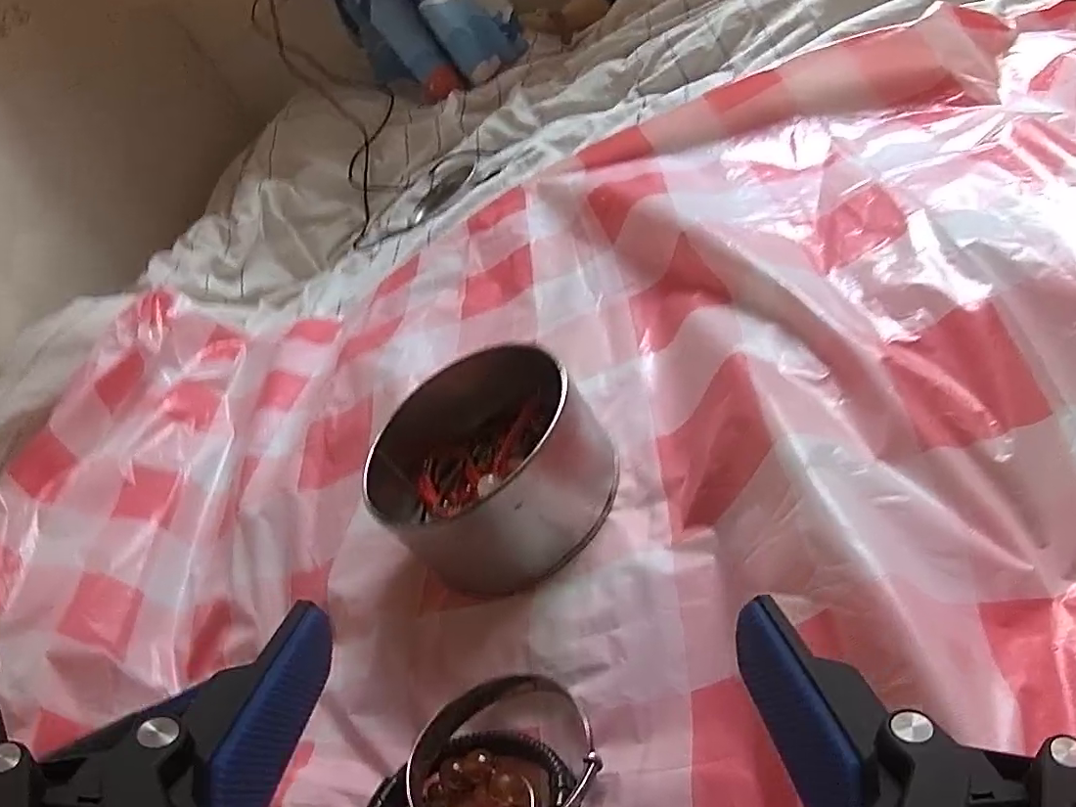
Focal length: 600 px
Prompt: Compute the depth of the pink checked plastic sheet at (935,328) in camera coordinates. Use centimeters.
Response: approximately 18.2 centimeters

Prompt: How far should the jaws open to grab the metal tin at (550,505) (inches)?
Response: approximately 3.4 inches

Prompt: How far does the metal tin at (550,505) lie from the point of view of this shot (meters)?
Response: approximately 0.217 meters

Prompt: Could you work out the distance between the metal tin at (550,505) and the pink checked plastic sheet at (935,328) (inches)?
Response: approximately 6.3 inches

